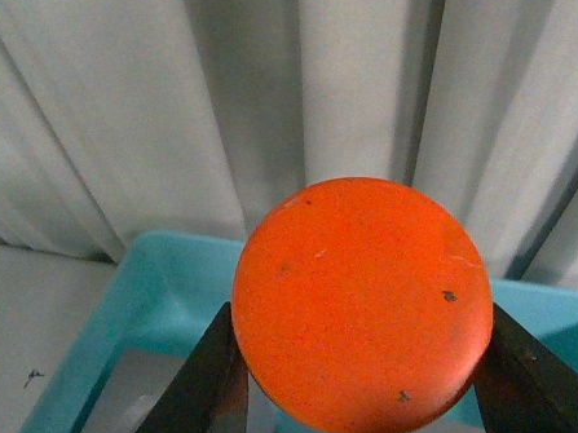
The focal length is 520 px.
> What's the distance from my viewpoint to the surface at (419, 322)? I need it in centimeters. A rough figure will do. Don't use digits.
Eight centimetres
> Tell me the distance from the viewpoint to the surface at (480, 359). I need it in centimeters. A rough figure will do. Don't use digits.
Eight centimetres
> Is the surface at (198, 210) in front of the surface at (347, 318), as seen from the camera?
No
> Camera-to-surface at (417, 54) range? I need it in centimeters. A rough figure will do. Don't use digits.
Twenty-five centimetres
> Need to know if the surface at (12, 282) is further from the camera than the surface at (251, 171).
Yes
